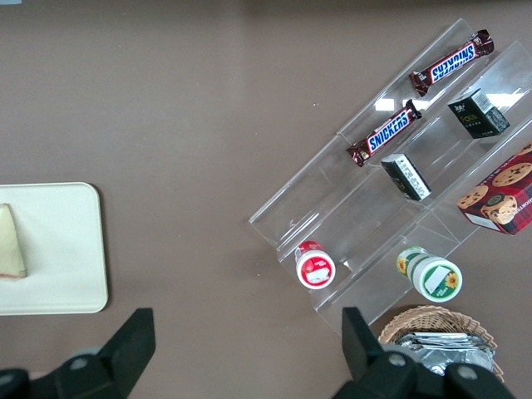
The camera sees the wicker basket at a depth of 0.63 metres.
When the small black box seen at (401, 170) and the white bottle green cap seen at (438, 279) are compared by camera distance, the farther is the small black box.
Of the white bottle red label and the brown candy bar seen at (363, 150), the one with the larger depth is the brown candy bar.
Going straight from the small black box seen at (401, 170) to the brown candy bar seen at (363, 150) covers 0.09 metres.
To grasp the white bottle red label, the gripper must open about 0.05 metres.
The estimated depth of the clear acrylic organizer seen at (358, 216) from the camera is 0.62 metres.
